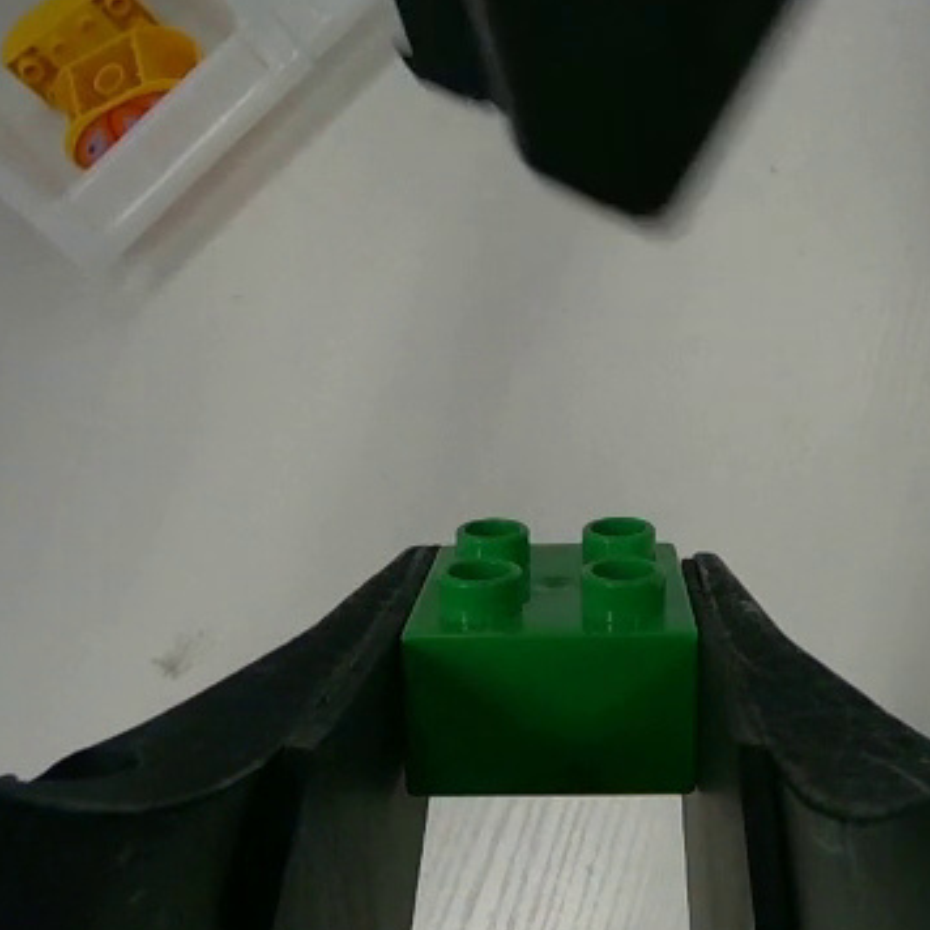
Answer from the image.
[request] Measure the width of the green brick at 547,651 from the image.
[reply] About 1 in
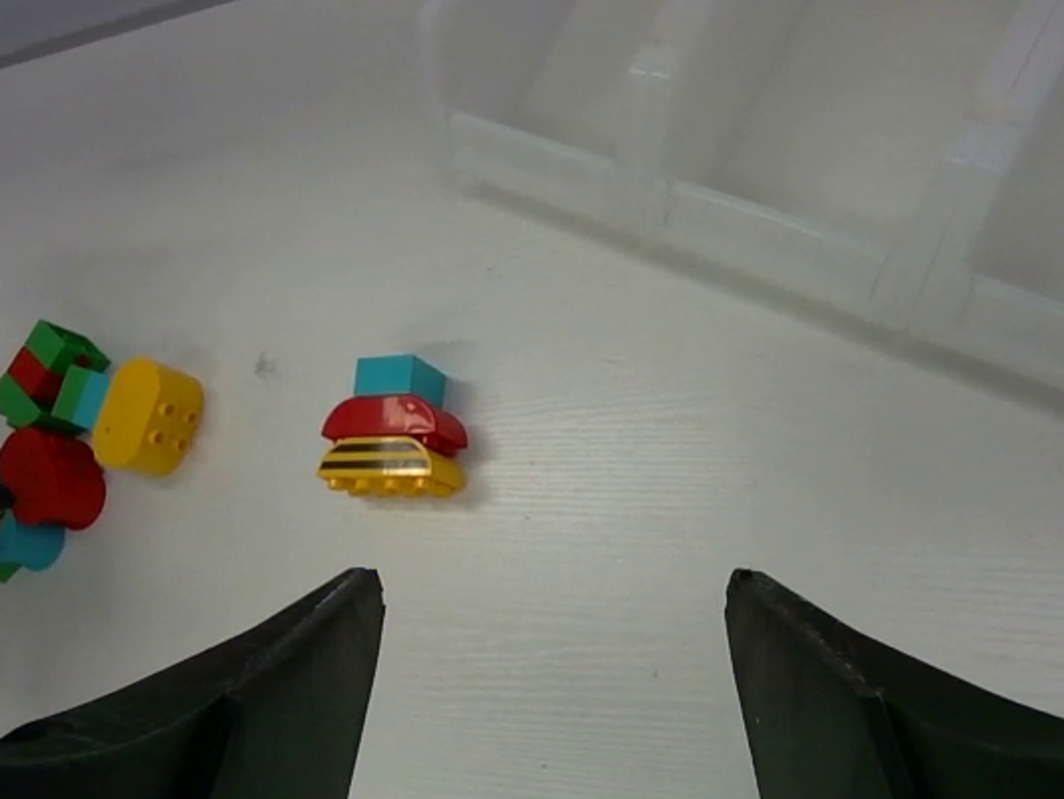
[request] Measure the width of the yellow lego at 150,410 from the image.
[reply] About 2 in
